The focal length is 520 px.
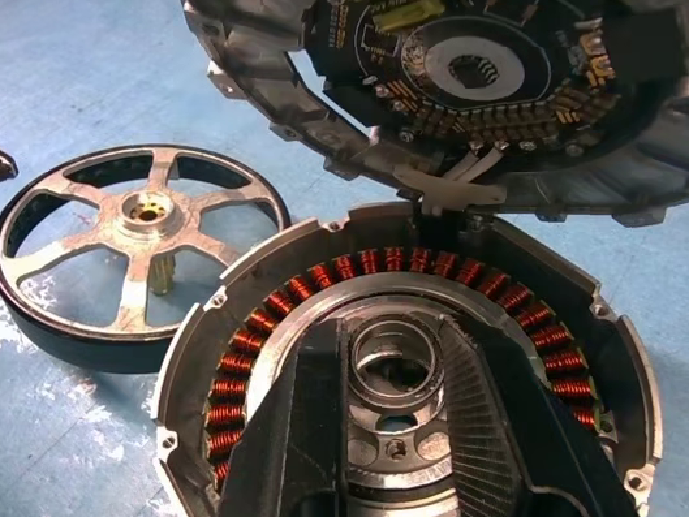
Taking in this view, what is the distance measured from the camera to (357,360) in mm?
114

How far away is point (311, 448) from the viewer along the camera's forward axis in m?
0.064

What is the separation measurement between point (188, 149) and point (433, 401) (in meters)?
0.127

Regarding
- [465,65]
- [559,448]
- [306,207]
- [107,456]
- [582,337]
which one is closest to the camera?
[559,448]

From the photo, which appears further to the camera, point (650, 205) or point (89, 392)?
point (89, 392)

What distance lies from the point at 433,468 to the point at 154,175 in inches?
5.08

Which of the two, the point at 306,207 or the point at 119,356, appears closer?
the point at 119,356

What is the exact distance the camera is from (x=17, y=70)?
0.297 m

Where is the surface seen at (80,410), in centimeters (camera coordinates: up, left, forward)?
(-4.5, 7.7, 14.7)

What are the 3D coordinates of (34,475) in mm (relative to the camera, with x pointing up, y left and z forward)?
(-59, 84, 135)

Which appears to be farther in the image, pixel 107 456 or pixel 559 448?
pixel 107 456

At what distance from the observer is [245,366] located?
0.380ft

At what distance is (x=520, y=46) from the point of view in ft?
0.256

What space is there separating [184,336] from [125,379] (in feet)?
0.166

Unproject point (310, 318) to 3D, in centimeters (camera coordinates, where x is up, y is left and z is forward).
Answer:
(-1.4, 0.8, 12.0)

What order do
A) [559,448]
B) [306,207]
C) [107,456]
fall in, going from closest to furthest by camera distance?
[559,448] → [107,456] → [306,207]

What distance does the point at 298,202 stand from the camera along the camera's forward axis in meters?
0.192

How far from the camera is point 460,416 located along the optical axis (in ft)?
0.286

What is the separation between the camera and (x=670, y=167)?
0.086 m

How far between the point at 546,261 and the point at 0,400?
160mm

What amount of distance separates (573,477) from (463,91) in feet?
0.210

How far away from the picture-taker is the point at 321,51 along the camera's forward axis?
0.302 ft

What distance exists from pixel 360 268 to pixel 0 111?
24.4 cm
